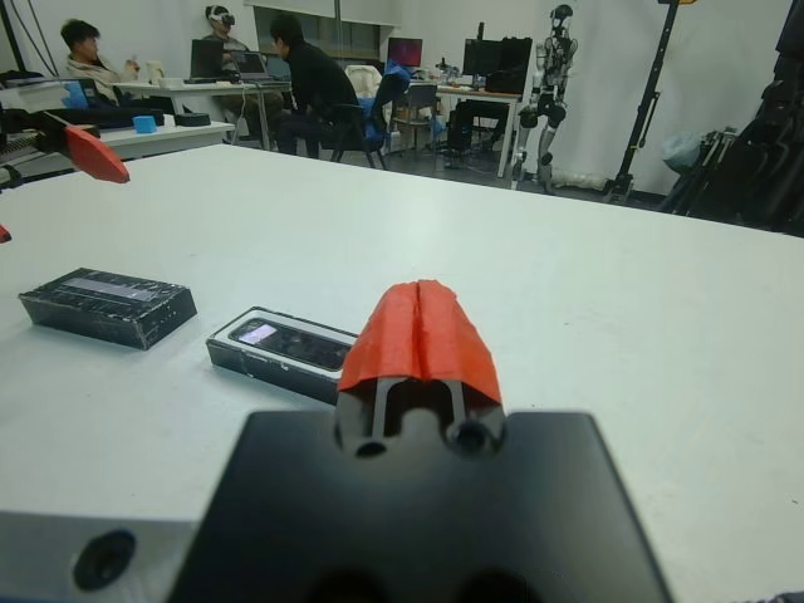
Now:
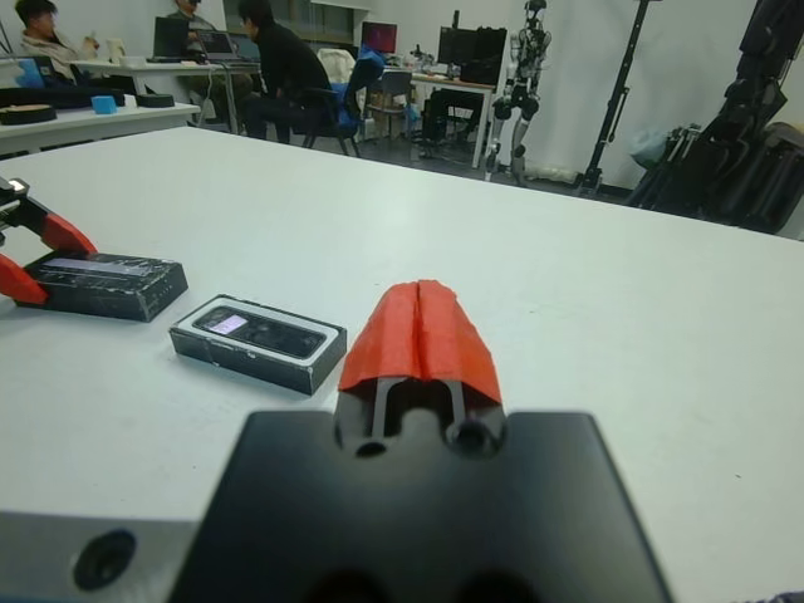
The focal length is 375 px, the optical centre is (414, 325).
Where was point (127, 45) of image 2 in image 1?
[166, 67]
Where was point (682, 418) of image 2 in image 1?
[731, 438]
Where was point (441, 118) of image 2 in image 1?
[466, 129]
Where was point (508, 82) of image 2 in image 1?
[534, 90]
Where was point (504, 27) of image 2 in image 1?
[529, 36]
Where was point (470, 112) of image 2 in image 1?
[495, 121]
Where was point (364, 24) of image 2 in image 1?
[391, 40]
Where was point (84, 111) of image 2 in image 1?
[126, 130]
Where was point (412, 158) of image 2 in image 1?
[437, 169]
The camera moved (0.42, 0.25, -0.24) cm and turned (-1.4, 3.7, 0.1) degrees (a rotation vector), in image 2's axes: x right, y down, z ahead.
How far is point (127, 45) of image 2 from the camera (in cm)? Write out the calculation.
Same point in image 1: (166, 67)
Lens distortion: too large to triangulate
Depth ≈ 279.2 cm
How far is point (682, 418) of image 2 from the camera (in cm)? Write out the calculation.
Same point in image 1: (731, 438)
Lens distortion: small
With the camera's turn undone = (731, 438) rotated by (1.4, -3.7, -0.1) degrees = (690, 422)
Parallax in x = 690 - 682 = 8 px, too small to triangulate
Depth ≈ 25.2 cm
